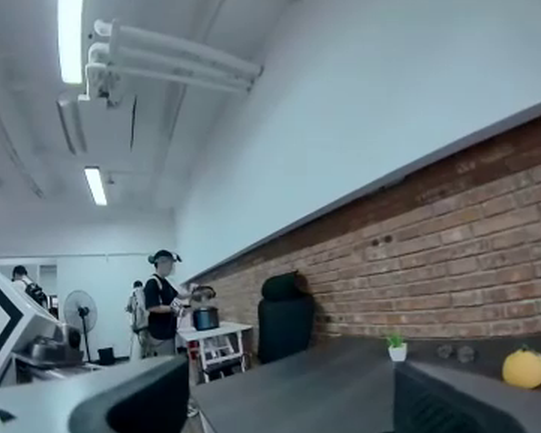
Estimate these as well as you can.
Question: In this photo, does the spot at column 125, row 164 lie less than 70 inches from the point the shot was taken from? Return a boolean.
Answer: false

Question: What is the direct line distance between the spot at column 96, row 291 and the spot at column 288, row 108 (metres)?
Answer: about 4.498 metres

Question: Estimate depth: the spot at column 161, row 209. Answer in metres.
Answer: about 4.715 metres

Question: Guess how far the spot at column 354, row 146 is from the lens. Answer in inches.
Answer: about 36.9 inches

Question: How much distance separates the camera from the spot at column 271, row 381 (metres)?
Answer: about 0.620 metres

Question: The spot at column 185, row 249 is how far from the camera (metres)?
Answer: about 3.768 metres

